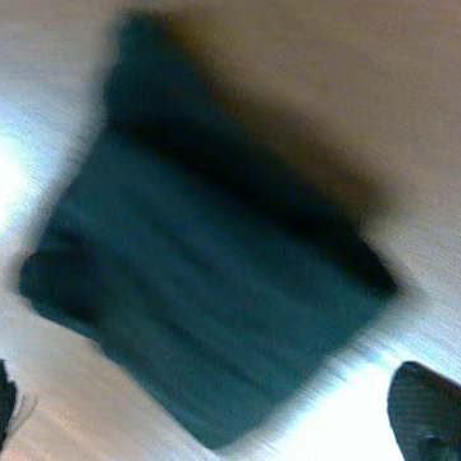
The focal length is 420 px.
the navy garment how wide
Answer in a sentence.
I'd estimate 6.0in.
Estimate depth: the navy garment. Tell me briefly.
Maybe 7.3in.
